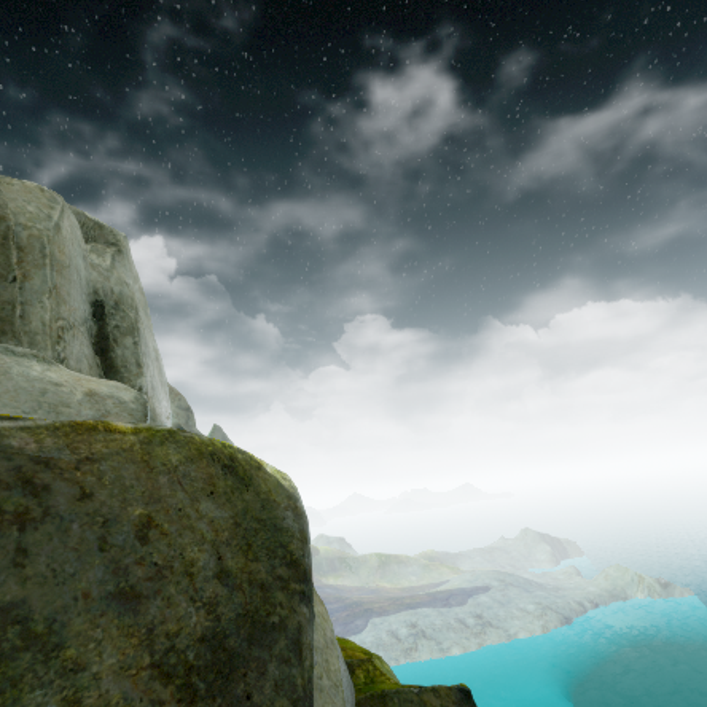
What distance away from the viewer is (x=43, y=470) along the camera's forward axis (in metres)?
1.13

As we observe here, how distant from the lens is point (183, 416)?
215 feet

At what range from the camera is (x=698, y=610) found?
172ft

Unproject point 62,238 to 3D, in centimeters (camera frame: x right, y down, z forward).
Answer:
(-584, -223, 1151)

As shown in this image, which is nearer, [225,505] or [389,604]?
[225,505]

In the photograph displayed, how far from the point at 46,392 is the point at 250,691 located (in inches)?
203

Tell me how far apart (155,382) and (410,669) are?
43033mm

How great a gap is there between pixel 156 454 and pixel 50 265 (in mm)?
10970

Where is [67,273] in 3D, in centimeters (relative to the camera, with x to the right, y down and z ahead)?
(-579, -153, 1151)

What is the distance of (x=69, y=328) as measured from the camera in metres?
11.2

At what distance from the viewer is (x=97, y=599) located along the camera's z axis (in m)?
1.07

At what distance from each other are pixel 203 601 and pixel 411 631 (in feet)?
183

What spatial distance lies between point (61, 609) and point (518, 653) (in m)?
55.8

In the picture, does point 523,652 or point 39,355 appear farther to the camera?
point 523,652

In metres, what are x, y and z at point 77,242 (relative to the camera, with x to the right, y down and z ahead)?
(-6.16, -2.37, 12.73)

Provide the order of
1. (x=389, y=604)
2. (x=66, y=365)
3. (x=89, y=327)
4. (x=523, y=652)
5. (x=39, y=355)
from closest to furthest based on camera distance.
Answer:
(x=39, y=355) < (x=66, y=365) < (x=89, y=327) < (x=523, y=652) < (x=389, y=604)

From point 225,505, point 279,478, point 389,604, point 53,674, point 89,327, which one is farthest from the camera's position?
point 389,604

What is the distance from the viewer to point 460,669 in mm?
43621

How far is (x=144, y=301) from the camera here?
1763 centimetres

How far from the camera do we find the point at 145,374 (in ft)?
43.9

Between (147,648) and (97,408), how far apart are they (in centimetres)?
508

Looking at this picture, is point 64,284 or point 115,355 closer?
point 64,284

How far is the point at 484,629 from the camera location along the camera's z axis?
49414 mm
